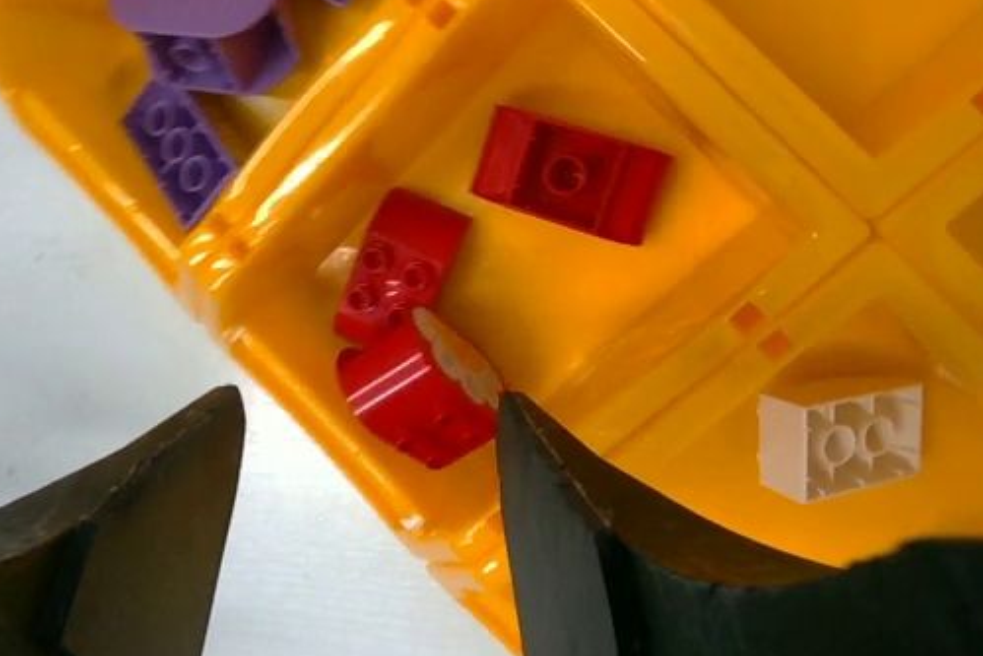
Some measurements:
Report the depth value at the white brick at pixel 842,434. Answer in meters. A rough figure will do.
0.24 m

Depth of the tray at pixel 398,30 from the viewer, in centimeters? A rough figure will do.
20 cm

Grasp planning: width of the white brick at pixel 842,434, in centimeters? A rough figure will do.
3 cm

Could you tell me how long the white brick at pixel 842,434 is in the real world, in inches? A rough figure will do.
2 in

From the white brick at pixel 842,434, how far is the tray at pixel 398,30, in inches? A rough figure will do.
7 in

